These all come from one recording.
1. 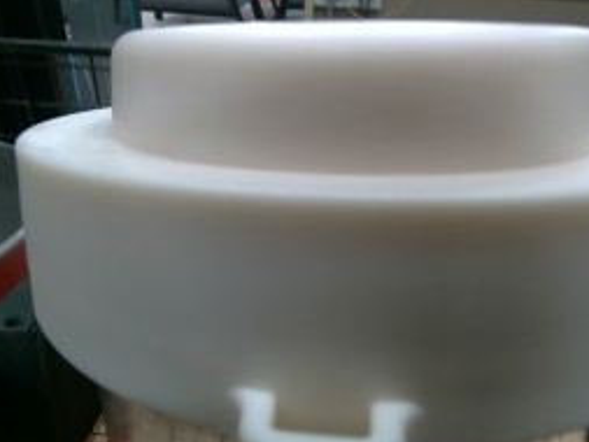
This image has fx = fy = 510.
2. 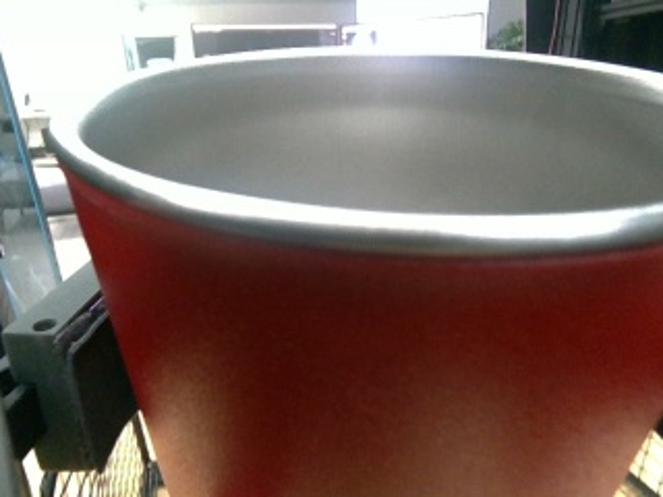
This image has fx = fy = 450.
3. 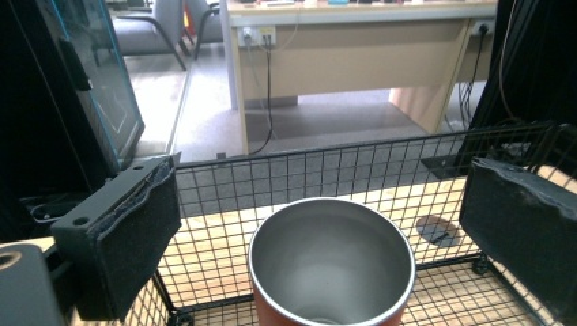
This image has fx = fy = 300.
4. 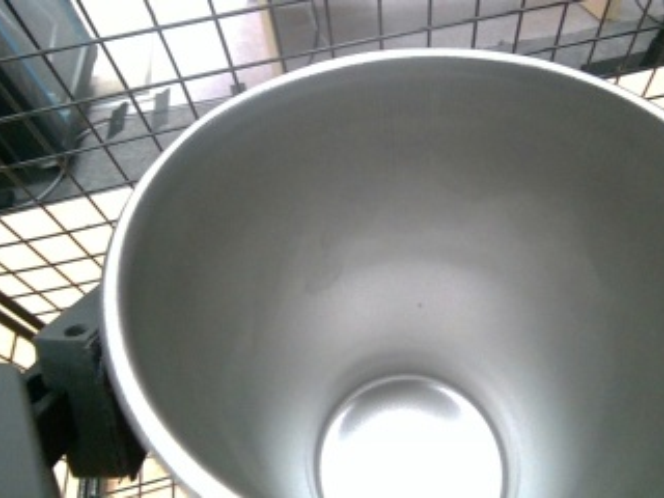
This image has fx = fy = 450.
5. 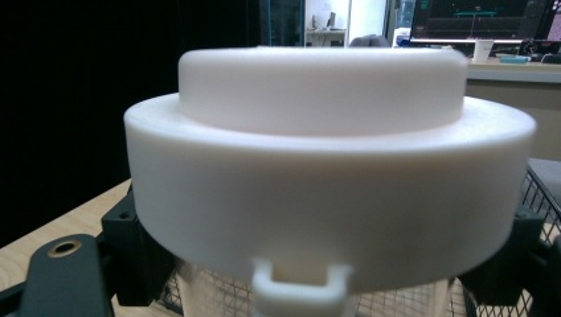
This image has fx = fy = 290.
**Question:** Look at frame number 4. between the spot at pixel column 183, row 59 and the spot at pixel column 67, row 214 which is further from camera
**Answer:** spot at pixel column 183, row 59

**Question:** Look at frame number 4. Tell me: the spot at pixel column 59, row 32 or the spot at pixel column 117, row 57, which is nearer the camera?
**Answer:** spot at pixel column 59, row 32

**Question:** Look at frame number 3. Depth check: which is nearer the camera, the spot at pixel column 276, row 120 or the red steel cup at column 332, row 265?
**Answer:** red steel cup at column 332, row 265

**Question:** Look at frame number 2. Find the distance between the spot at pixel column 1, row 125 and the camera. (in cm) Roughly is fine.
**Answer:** 141

